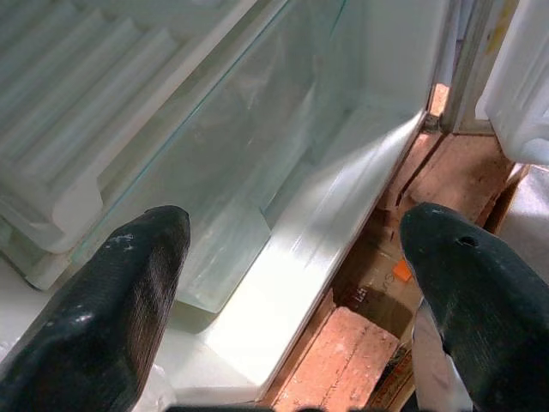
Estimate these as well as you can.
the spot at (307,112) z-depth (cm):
40.0
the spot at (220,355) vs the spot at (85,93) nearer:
spot at (85,93)
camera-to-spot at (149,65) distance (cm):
22.4
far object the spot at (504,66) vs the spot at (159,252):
spot at (504,66)
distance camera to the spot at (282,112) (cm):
36.0
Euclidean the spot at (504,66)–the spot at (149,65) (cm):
36.2
